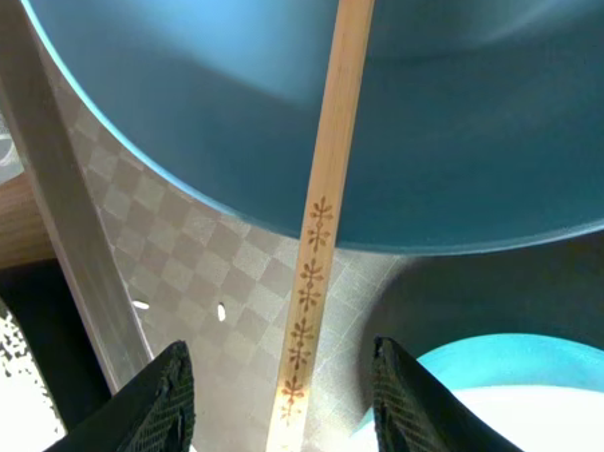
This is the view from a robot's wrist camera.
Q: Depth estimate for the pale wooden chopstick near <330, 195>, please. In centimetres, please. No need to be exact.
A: 9cm
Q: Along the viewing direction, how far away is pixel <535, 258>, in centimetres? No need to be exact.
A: 13cm
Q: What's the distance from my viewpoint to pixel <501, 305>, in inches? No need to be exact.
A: 6in
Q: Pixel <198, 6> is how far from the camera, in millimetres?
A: 131mm
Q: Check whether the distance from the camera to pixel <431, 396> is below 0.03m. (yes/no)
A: No
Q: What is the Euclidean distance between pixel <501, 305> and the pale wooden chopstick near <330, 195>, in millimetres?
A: 81mm
